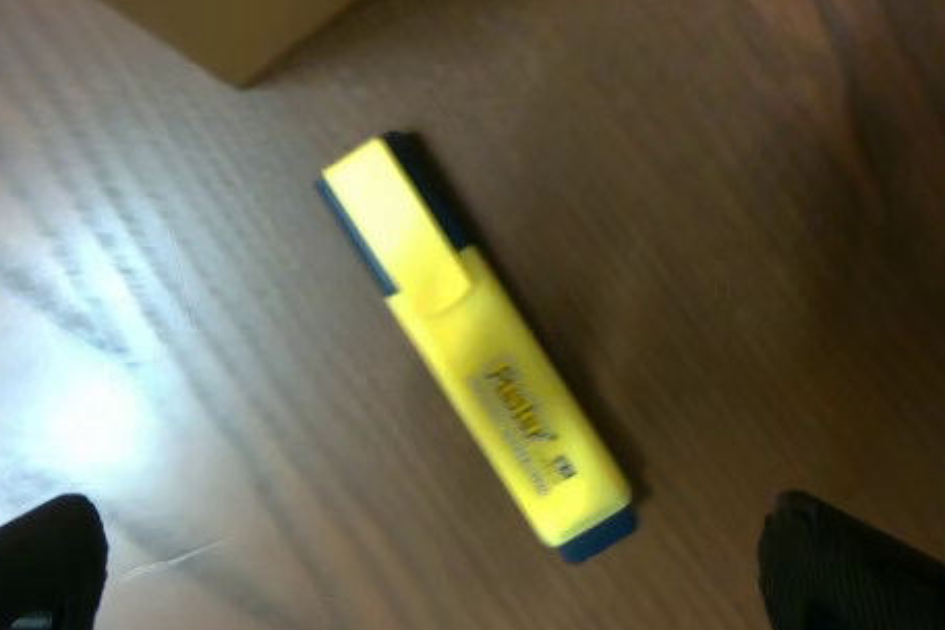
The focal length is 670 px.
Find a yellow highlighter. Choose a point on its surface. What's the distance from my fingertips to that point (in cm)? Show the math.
Where the fingertips would meet: pixel (425, 548), depth ~ 9.5 cm
Yellow highlighter: pixel (448, 303), depth ~ 16.2 cm
Ahead = object depth - fingertip depth = 16.2 - 9.5 = 6.7 cm
Right of the fingertips ~ 0.5 cm
Down from the fingertips ~ -3.4 cm
Distance = sqrt(ahead**2 + right**2 + down**2) = sqrt(6.7**2 + 0.5**2 + (-3.4)**2) = 7.5 cm
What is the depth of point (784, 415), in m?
0.178
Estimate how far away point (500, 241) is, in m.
0.173
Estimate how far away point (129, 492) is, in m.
0.182
